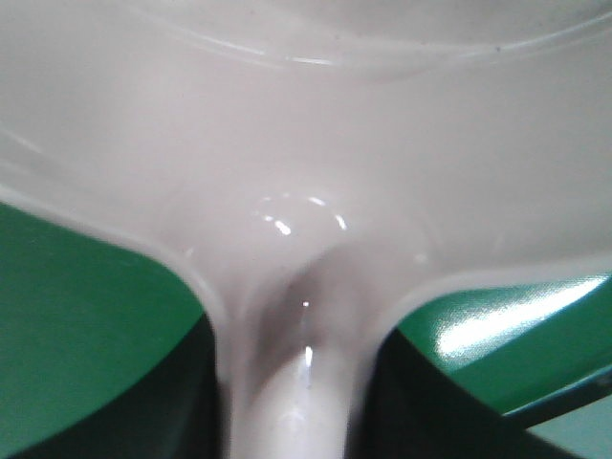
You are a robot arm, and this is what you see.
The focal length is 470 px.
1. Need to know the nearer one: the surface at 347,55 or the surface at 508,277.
the surface at 347,55
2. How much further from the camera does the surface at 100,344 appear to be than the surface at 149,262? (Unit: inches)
3.1 in
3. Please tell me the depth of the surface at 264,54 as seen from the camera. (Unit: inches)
4.8 in
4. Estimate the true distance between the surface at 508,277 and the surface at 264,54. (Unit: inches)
3.9 in
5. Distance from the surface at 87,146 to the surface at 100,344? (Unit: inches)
6.5 in
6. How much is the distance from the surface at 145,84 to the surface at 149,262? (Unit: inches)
2.9 in
